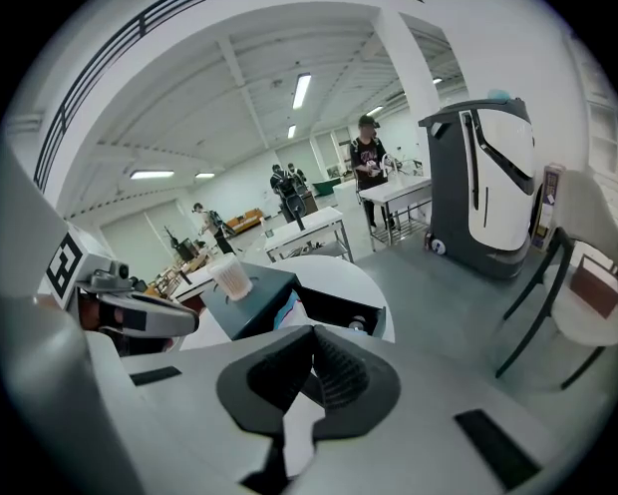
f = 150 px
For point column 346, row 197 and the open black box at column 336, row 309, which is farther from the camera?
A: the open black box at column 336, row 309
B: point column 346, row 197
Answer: B
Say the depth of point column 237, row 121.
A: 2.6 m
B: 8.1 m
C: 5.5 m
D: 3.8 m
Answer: A
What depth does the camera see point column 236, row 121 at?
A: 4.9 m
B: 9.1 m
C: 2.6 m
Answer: C
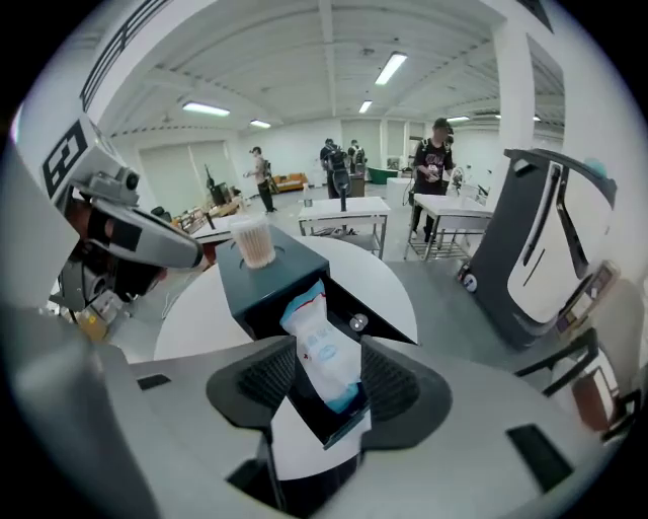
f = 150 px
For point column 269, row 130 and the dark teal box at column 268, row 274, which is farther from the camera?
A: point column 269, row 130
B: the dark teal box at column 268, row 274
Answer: A
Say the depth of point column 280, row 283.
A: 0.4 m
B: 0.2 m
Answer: B
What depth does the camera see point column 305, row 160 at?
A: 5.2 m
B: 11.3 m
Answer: A
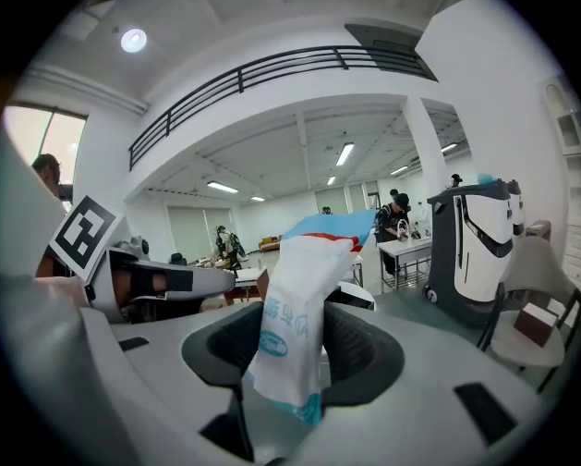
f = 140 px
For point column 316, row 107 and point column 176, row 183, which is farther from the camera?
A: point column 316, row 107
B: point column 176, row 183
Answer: B
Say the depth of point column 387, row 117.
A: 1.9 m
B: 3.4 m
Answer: A
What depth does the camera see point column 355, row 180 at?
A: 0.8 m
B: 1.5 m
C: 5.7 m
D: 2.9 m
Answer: C
